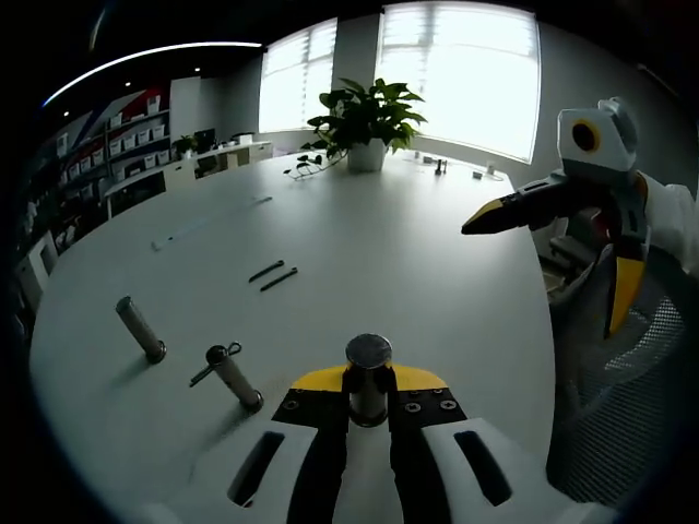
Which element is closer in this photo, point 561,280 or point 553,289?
point 553,289

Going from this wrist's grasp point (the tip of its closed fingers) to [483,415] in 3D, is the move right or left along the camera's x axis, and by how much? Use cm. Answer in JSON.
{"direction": "right", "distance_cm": 8.7}

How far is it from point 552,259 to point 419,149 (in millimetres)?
1816

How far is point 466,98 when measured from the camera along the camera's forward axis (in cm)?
167.6

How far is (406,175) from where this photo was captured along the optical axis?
2.568 feet

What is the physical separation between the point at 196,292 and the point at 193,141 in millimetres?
3285

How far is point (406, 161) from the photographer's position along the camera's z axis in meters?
1.12

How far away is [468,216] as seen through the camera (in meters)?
0.47

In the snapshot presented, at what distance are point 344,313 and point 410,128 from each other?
808 millimetres

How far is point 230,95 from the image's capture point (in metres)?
3.31

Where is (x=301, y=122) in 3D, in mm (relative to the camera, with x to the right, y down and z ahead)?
(-939, -2156, 2900)

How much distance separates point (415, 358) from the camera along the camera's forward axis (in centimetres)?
17.8

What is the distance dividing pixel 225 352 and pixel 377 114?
0.81 metres

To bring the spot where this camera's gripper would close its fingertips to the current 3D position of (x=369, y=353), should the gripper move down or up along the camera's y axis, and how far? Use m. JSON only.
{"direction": "up", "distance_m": 0.021}

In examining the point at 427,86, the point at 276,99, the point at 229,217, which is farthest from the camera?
the point at 276,99

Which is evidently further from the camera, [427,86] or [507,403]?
[427,86]

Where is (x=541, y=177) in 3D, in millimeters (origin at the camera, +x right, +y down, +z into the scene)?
(1689, -848, 1606)

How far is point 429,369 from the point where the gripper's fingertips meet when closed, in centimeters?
7.8

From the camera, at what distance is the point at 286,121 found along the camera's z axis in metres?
3.02

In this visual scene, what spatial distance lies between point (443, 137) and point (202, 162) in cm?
382.4

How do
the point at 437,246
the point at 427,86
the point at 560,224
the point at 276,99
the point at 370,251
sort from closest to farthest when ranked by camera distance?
the point at 370,251
the point at 437,246
the point at 560,224
the point at 427,86
the point at 276,99

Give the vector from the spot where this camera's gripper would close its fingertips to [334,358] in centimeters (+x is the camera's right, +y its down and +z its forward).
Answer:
(-2.7, 1.6, 5.9)

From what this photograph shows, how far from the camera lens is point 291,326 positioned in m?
0.20

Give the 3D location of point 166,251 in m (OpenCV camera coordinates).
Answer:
(-0.337, -0.025, 0.285)

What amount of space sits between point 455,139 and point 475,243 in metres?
2.17

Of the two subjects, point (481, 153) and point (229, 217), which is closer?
point (229, 217)

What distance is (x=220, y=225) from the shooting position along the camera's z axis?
367 millimetres
